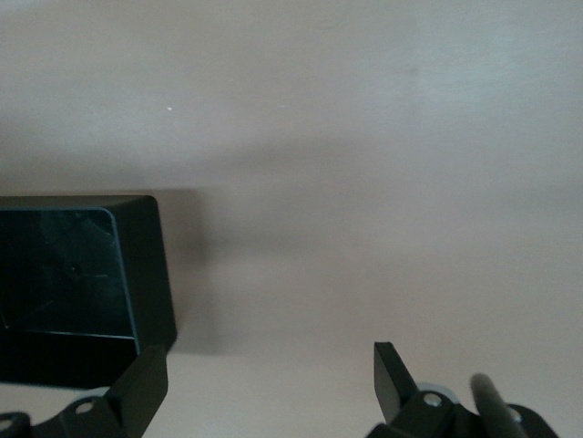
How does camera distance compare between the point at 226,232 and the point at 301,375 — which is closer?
the point at 226,232

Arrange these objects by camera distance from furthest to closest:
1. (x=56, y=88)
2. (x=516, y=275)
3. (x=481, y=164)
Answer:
(x=56, y=88) → (x=516, y=275) → (x=481, y=164)

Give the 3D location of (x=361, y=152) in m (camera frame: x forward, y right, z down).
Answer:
(0.408, 0.078, -0.078)

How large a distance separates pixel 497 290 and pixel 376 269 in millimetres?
146

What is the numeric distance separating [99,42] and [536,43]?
486 millimetres

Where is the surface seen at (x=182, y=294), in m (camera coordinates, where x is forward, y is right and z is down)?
(0.507, -0.160, 0.106)

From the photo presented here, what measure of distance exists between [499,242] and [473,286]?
0.062 metres

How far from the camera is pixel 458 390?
470mm

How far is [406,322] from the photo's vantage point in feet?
1.499

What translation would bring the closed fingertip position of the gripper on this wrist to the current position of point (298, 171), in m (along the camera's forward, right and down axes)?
(0.263, 0.016, -0.119)

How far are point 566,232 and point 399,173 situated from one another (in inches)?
7.73

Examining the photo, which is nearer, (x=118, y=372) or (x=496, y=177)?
(x=496, y=177)

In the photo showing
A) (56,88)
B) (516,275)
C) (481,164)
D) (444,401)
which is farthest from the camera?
(56,88)

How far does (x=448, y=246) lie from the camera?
0.420m

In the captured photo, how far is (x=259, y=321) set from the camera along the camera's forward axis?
49.6 centimetres

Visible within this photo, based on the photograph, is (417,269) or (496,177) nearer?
(496,177)

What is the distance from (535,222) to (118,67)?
524mm

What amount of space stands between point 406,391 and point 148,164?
0.433m

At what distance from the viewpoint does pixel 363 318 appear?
466 millimetres

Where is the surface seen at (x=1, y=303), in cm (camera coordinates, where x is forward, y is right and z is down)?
(54.3, -45.5, 12.9)

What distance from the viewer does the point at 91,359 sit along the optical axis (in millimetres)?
473

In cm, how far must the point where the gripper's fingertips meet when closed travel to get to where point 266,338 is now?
35.7

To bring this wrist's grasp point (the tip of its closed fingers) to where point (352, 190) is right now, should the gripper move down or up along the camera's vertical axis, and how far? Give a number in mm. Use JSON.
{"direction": "up", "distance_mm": 96}

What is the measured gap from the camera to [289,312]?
0.484 m

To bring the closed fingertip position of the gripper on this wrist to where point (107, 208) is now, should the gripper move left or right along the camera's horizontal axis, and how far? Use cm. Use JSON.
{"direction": "left", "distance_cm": 18.1}

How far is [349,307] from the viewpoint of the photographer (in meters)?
0.465

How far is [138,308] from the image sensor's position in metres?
0.396
